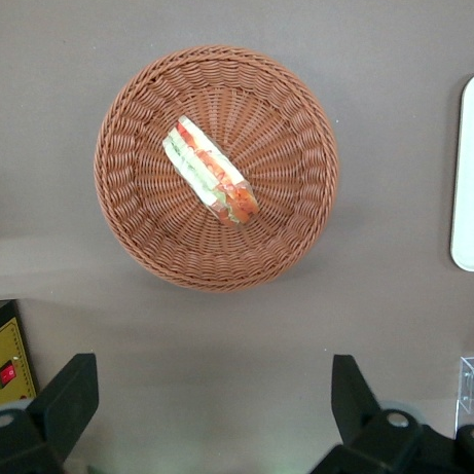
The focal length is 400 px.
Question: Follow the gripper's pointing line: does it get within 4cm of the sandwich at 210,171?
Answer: No

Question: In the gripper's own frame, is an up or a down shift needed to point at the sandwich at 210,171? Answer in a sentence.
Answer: To aim directly at the sandwich at 210,171, the end effector must shift, in its own frame, up.

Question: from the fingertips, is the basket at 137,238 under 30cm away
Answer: No

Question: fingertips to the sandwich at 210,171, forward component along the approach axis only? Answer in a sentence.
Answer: Projected onto the approach axis, the distance from the fingertips to the sandwich at 210,171 comes to 27.6cm.

